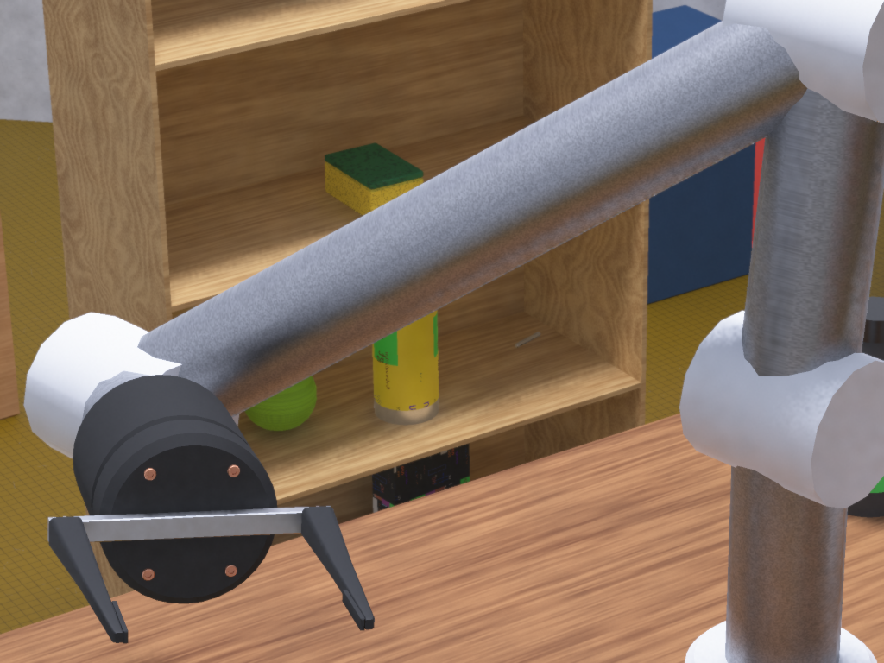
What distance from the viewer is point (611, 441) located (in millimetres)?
1503

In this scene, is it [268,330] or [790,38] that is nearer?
[790,38]

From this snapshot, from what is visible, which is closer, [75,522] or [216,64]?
[75,522]

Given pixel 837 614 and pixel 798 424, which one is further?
pixel 837 614

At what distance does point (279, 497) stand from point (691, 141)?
129.3 centimetres

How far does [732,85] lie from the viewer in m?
1.105

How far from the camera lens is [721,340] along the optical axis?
117.2cm

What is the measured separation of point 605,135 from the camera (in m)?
1.123

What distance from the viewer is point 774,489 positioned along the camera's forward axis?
1166 mm

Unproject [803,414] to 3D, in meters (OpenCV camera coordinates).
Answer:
(0.154, 0.036, 1.133)

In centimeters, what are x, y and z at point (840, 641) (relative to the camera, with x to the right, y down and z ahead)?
(18.7, 14.5, 124.5)

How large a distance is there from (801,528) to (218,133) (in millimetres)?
1333

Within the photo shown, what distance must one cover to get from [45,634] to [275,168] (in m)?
1.189

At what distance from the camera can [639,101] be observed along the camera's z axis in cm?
111.9

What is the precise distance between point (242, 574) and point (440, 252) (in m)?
0.168

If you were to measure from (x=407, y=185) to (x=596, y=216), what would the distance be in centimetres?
124.8

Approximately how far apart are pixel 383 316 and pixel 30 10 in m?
3.293

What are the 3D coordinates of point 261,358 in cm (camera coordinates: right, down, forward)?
(-8.0, 1.2, 117.9)

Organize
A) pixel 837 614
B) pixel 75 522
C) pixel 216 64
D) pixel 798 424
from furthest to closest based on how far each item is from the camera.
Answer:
pixel 216 64 > pixel 837 614 > pixel 798 424 > pixel 75 522

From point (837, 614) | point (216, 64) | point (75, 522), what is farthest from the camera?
point (216, 64)

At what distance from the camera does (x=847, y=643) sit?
124.3cm

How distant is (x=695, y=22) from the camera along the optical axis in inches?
151.97

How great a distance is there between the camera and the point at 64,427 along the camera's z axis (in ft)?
3.966
